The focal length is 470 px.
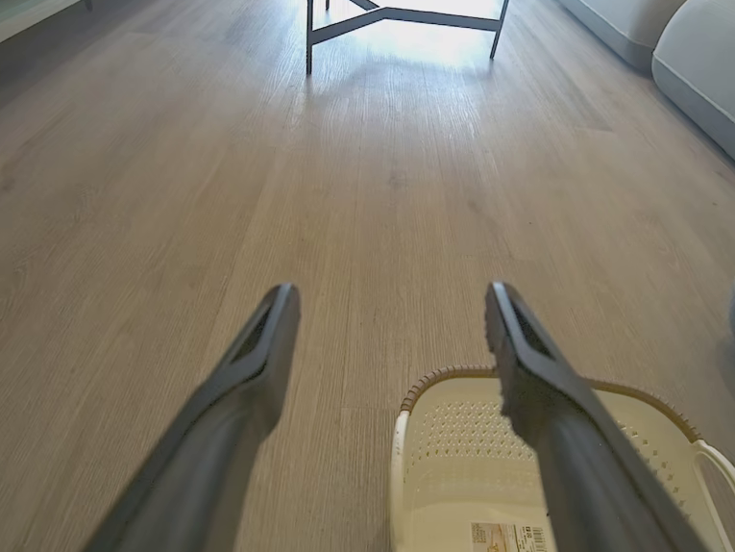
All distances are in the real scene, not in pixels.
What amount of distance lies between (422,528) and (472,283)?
1.295 ft

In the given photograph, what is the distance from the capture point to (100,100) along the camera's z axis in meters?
1.135

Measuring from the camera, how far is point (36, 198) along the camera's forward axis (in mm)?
866

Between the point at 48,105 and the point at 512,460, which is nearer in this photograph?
the point at 512,460

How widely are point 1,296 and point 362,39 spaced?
1326 millimetres

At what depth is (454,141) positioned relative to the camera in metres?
1.123

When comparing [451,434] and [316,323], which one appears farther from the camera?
[316,323]

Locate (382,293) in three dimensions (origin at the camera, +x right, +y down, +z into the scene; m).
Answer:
(0.024, 0.027, 0.754)

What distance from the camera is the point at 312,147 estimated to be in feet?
3.450

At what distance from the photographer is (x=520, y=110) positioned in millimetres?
1286

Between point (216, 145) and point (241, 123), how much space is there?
0.116m

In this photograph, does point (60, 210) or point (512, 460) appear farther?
point (60, 210)

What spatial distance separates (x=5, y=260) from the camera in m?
0.759

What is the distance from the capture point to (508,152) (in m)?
1.110

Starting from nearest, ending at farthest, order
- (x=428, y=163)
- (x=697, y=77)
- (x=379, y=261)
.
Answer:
(x=379, y=261), (x=428, y=163), (x=697, y=77)

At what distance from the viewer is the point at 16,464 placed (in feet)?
1.790

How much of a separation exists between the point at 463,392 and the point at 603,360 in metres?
0.326

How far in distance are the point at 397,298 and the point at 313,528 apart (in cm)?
34.4

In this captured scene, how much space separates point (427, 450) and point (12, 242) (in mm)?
728

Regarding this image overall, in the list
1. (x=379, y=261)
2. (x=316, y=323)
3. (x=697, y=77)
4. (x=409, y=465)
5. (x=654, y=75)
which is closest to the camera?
(x=409, y=465)

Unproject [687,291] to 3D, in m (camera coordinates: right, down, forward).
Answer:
(0.578, 0.031, 0.804)

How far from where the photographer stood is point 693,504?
41.7 centimetres

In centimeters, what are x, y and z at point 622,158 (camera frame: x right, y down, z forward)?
(65.3, -30.2, 113.4)
